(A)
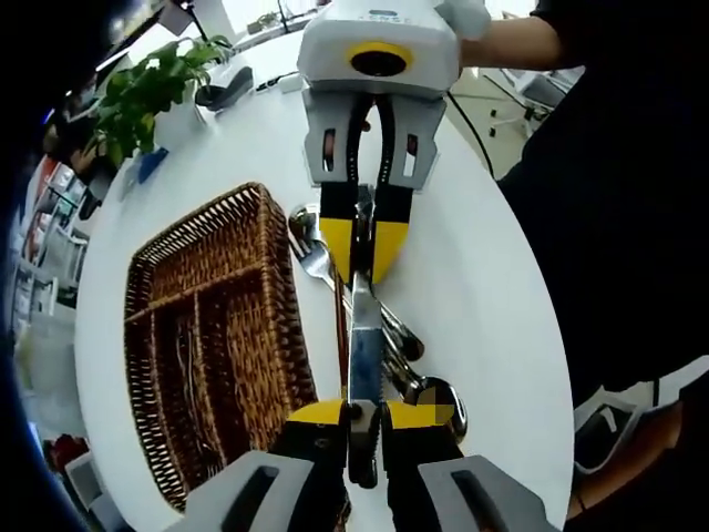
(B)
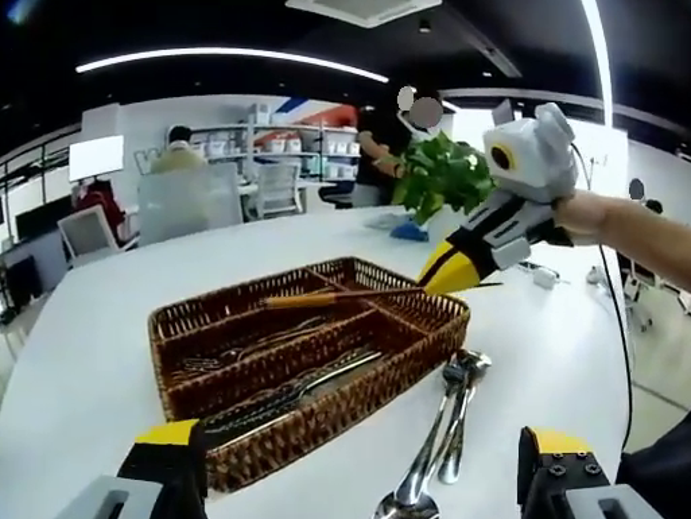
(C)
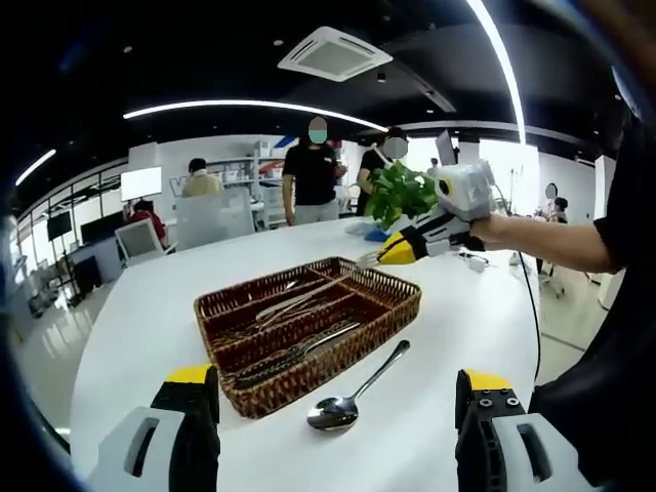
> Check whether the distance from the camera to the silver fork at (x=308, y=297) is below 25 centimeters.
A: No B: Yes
A
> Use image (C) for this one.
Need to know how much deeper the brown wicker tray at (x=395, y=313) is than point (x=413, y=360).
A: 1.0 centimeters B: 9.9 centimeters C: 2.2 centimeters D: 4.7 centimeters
D
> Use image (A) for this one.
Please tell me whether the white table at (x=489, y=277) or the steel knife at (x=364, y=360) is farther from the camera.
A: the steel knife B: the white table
B
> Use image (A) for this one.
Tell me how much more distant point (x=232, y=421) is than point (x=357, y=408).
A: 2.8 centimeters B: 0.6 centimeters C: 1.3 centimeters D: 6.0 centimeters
D
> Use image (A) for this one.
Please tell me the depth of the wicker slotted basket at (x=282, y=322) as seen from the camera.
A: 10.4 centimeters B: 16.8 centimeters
B
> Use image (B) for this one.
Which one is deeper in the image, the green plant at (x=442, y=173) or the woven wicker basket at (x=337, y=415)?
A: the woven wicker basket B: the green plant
B
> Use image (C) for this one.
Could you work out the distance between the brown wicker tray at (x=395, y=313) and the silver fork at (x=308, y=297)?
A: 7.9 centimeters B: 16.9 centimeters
B
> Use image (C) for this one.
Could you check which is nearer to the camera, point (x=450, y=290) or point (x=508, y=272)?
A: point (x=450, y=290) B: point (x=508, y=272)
A
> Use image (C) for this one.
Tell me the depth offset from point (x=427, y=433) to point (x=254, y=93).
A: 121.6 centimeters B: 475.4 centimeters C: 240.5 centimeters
C
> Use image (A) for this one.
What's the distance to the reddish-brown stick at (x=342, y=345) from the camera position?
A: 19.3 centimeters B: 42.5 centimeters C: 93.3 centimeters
A
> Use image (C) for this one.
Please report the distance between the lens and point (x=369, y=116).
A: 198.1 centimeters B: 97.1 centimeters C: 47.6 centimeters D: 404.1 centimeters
D
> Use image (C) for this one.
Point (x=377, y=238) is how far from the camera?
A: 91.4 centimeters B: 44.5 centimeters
A
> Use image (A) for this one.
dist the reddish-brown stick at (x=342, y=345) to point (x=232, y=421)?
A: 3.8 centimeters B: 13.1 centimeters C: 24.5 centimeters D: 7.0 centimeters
B
